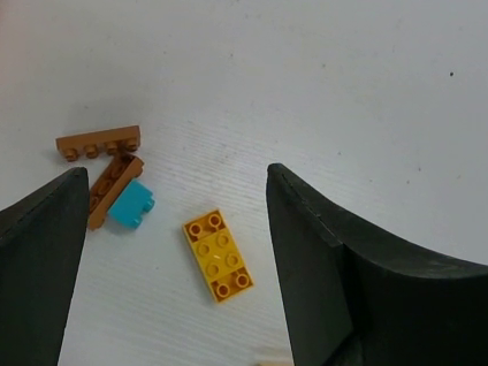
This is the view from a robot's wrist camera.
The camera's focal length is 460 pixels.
Query: The yellow brick at column 218, row 256 is on the left or the right of the end effector? Answer in a sentence.
Result: I'm going with right.
Query: How far is the yellow brick at column 218, row 256 in front of your fingers, counting only the gripper's forward direction? Tell me briefly.
Result: 5.7 cm ahead.
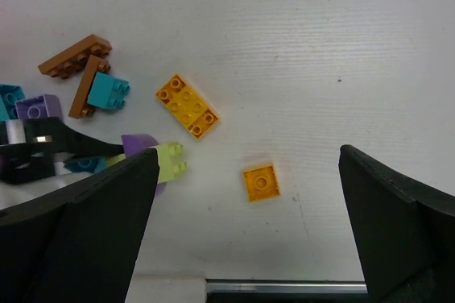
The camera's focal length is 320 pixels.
Query: The purple brick at column 43, row 105 is on the left or the right of the end effector? Answer in a sentence.
Result: I'm going with left.
Query: How far is the purple brick at column 43, row 105 in front of your fingers, counting only the gripper's forward direction? Tell me briefly.
Result: 13.2 cm ahead.
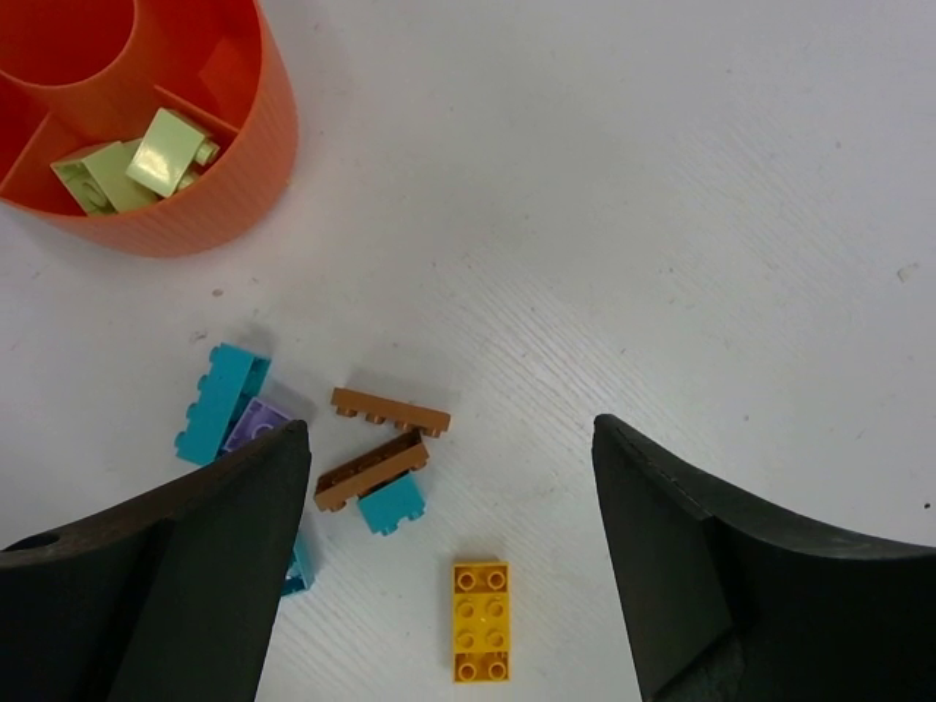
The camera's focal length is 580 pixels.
Query: How far is the orange-yellow brick in front of your fingers, counting only the gripper's forward direction? Tell me briefly.
Result: 2.5 cm ahead.
